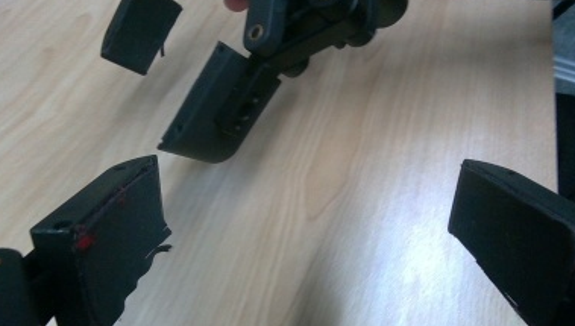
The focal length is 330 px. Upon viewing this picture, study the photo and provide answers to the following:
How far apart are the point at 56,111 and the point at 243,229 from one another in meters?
0.150

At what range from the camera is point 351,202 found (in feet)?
0.606

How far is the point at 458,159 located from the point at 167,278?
0.581 ft

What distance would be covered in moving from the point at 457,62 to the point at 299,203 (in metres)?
0.161

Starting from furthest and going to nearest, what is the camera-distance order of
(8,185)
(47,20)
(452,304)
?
(47,20), (8,185), (452,304)

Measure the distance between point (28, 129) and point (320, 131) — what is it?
0.186m

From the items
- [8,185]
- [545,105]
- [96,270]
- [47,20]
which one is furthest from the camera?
[47,20]

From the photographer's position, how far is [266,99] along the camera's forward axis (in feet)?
0.361

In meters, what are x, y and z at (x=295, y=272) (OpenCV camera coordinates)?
(0.004, 0.055, 0.165)

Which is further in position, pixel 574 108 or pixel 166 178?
pixel 574 108

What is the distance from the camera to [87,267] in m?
0.052

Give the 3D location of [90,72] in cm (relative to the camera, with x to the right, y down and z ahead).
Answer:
(-14.0, -6.5, 22.8)

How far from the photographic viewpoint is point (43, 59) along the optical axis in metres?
0.233

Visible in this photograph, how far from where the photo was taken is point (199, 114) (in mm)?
100

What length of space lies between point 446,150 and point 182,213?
0.160 meters

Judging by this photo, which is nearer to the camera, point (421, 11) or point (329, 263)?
point (329, 263)

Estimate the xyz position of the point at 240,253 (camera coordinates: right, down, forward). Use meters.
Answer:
(-0.024, 0.047, 0.169)

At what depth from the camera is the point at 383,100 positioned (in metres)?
0.221

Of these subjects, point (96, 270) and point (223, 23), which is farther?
point (223, 23)

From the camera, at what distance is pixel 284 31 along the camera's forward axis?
9.5cm

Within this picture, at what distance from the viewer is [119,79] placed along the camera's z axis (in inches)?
8.86

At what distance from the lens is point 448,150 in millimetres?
203

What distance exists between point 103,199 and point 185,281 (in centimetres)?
11.5
